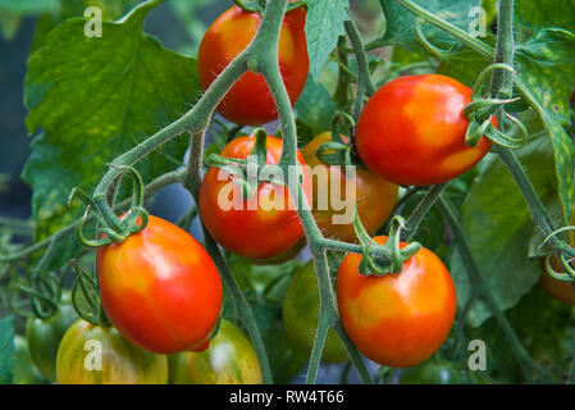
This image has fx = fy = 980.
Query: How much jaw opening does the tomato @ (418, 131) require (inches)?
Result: 1.6 inches
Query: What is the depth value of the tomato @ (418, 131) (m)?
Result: 0.372 metres
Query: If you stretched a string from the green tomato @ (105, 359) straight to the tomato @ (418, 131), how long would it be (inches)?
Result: 6.2 inches
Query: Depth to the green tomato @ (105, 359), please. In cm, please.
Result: 40.4 centimetres
